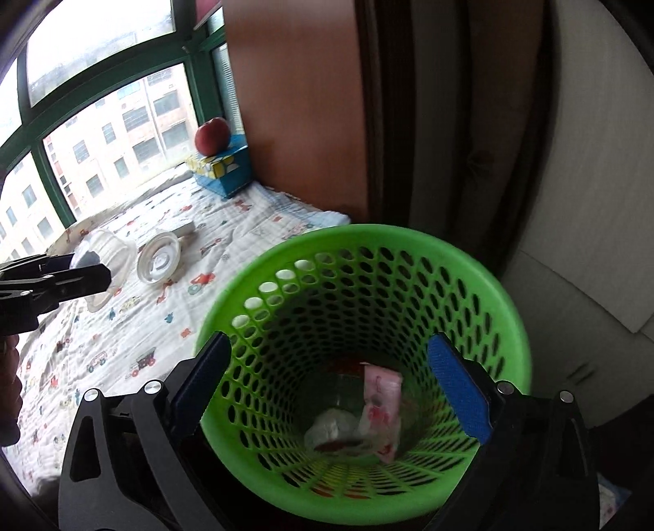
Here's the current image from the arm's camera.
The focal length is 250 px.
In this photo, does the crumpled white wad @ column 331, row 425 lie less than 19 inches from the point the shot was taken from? yes
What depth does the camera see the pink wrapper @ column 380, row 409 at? Close to 10.5 inches.
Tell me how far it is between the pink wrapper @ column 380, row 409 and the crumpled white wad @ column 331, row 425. Around 2.6 inches.
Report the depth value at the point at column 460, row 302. Estimated at 9.2 inches.
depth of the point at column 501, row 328 Roughly 6.9 inches from the viewpoint.
